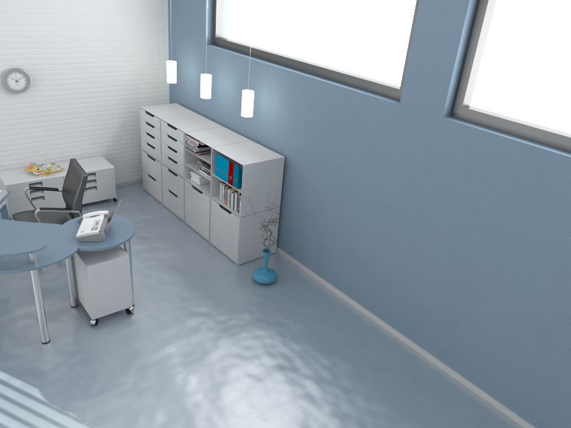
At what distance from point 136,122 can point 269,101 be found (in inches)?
93.8

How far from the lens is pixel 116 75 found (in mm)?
6225

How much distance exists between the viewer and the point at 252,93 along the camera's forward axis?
4.91 m

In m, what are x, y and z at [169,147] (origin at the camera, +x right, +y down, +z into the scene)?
(-1.43, -0.83, 6.13)

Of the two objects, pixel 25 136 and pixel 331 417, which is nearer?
pixel 331 417

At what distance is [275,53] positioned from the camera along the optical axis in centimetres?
509

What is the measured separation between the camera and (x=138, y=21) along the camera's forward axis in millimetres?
6135

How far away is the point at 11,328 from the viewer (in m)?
4.12

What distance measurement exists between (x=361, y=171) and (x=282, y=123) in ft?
3.69

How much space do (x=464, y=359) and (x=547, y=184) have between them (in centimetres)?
159

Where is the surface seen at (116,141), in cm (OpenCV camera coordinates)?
(-224, -96, 657)

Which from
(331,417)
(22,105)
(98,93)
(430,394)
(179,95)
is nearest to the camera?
(331,417)

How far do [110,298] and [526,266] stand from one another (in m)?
3.27

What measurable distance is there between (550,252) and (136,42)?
5269 millimetres

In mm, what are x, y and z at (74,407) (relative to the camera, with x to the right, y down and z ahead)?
(-1474, 1353, 3463)

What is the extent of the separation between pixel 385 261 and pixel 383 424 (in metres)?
1.38

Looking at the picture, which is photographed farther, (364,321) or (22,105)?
(22,105)

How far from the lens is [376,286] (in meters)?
4.53

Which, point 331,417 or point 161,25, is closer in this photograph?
point 331,417

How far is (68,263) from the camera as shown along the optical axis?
4221 millimetres

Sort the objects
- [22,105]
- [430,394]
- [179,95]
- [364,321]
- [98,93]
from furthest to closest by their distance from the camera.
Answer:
[179,95] → [98,93] → [22,105] → [364,321] → [430,394]

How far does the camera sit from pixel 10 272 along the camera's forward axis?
3565 millimetres

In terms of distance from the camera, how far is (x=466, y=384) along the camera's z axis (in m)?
3.97
